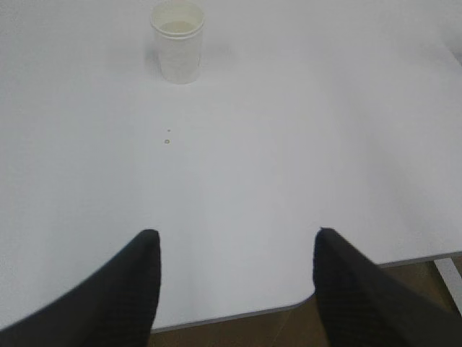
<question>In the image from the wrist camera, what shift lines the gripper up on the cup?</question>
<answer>6.9 centimetres to the left and 5.6 centimetres up should do it.</answer>
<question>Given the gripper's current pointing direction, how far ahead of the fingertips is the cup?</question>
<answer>The cup: 35.5 centimetres.</answer>
